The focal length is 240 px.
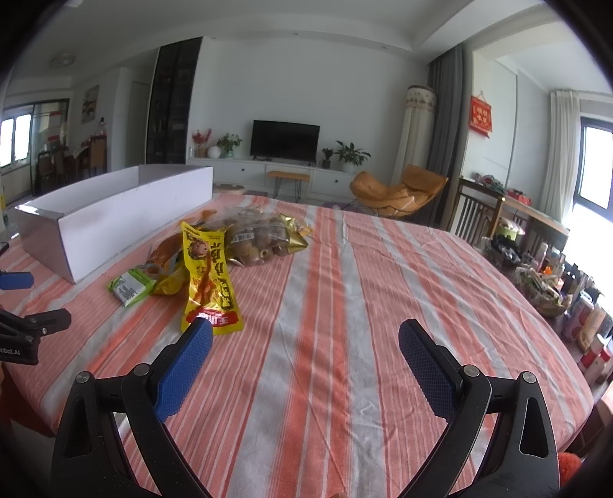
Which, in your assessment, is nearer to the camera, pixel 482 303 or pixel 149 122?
pixel 482 303

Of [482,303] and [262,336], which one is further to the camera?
[482,303]

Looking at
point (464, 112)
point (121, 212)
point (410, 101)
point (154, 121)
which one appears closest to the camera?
point (121, 212)

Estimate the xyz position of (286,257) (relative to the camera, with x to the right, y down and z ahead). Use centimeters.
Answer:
(-2.4, 0.0, 32.5)

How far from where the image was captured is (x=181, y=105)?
90.88 inches

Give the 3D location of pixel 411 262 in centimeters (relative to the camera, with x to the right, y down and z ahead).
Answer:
(18.5, 0.8, 37.1)

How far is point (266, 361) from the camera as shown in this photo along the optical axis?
168 mm

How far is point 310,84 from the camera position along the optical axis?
2222 millimetres

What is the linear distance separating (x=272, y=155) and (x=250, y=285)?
2699 millimetres

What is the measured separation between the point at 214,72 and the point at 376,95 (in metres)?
2.053

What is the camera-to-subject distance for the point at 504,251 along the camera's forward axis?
563 millimetres

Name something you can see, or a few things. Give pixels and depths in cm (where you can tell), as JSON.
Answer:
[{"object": "small green-white pack", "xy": [130, 285], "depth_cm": 20.9}, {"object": "long yellow pack", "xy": [209, 276]}, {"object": "long white open box", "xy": [111, 215], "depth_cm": 29.4}]

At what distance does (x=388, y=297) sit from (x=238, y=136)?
2.915 m

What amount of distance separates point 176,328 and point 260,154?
2813 mm

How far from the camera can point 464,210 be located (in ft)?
5.808

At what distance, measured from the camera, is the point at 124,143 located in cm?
279.1

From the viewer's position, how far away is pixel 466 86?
1.282 meters

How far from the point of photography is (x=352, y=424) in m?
0.127
